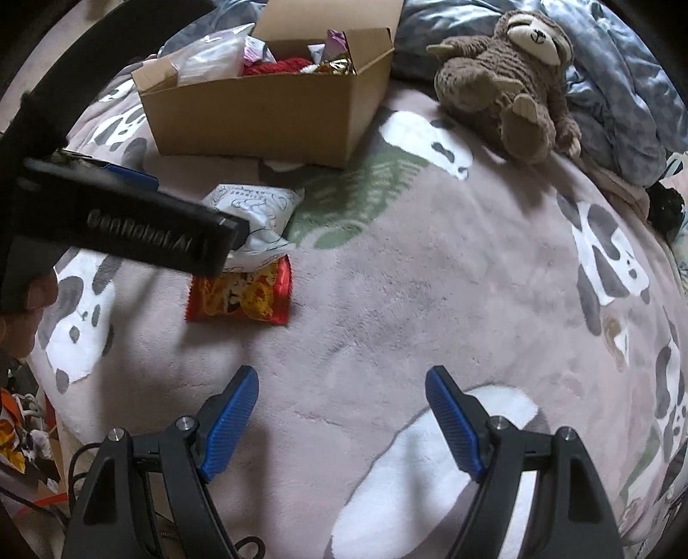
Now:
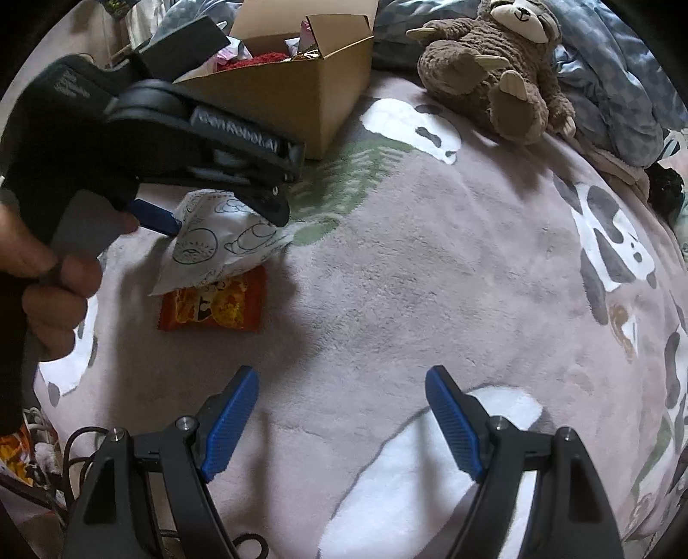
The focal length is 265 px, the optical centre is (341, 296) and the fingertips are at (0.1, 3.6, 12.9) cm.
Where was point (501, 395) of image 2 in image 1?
[500, 394]
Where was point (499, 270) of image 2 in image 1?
[502, 280]
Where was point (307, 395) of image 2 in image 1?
[329, 387]
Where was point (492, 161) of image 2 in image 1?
[500, 178]
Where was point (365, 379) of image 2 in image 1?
[382, 373]
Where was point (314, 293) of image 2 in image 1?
[338, 293]
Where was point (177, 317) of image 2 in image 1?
[205, 309]
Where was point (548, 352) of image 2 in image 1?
[544, 357]
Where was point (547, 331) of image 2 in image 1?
[544, 338]
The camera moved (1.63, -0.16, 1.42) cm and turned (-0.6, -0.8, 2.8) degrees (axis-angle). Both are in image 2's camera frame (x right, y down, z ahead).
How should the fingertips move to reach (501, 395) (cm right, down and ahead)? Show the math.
Match in image 1: (500, 394)
Lens distortion: too large to triangulate
Depth by eye ≈ 13.8 cm
Right of the camera ≈ 10.2 cm
Down from the camera ≈ 6.4 cm
Offset = (right, down, depth) - fingertips = (10.2, 6.4, 13.8) - (0.1, 3.6, 12.9) = (10.1, 2.8, 0.9) cm
Would the fingertips close on that exact spot? no
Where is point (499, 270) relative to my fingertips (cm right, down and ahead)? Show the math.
Match in image 1: (502, 280)
Lens distortion: too large to triangulate
Depth by eye ≈ 16.9 cm
Right of the camera ≈ 11.6 cm
Down from the camera ≈ -1.9 cm
Offset = (right, down, depth) - fingertips = (11.6, -1.9, 16.9) - (0.1, 3.6, 12.9) = (11.5, -5.5, 4.0) cm
Would the fingertips close on that exact spot? no
